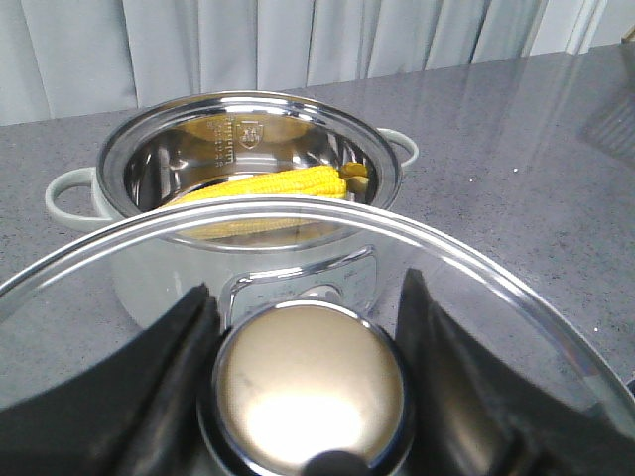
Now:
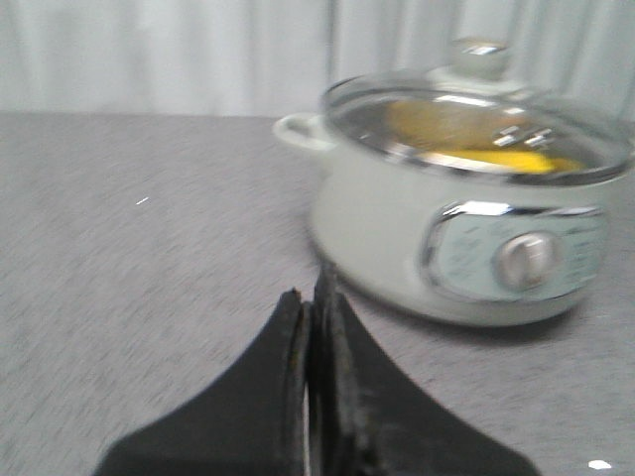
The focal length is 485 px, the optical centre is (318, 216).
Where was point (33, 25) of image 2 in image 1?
out of view
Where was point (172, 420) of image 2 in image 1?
on the gripper
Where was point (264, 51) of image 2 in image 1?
[37, 50]
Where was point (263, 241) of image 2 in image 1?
[68, 301]
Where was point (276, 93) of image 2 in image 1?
[64, 93]
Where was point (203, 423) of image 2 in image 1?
on the gripper
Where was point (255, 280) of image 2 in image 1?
[62, 356]
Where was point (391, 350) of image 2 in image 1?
hidden
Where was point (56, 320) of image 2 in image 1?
out of view
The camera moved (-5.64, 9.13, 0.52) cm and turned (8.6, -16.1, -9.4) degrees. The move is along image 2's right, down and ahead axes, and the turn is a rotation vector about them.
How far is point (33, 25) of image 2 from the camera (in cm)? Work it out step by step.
Same point in image 1: out of view, so can't triangulate
Estimated depth: about 64.6 cm
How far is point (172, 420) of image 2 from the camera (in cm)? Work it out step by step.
Same point in image 1: it moves with the camera, so can't triangulate
Estimated depth: about 6.3 cm
